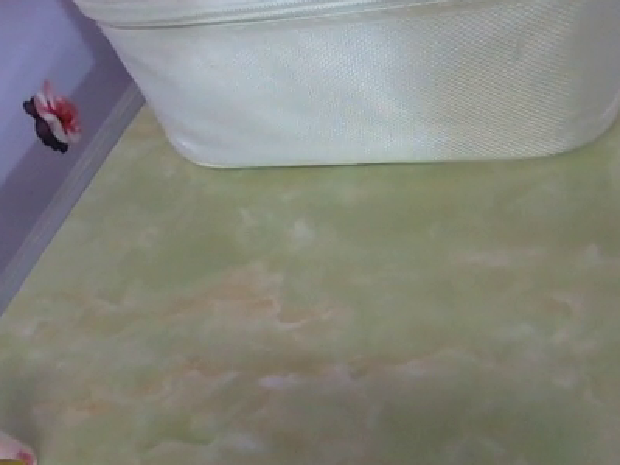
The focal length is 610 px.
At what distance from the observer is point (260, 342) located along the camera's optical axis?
23.3 cm

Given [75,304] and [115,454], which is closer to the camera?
[115,454]

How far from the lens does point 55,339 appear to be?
0.264 meters

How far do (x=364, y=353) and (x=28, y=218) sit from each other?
26.3 cm

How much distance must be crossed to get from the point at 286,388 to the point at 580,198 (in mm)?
134

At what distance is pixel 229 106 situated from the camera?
26.6cm

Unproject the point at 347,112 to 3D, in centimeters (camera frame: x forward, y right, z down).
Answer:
(25.1, 1.5, -4.8)

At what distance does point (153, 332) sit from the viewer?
25.1 centimetres

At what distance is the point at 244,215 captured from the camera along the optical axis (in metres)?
0.280

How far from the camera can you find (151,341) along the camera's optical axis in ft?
0.815

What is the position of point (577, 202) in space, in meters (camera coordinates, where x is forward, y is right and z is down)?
(0.233, 0.103, -0.011)

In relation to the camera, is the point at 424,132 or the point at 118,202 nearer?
the point at 424,132

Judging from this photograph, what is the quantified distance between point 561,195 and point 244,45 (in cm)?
13.7

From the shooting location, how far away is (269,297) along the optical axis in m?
0.245

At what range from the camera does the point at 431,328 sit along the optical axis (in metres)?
0.216

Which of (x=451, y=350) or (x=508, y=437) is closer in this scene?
(x=508, y=437)

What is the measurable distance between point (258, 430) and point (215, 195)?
0.408 ft

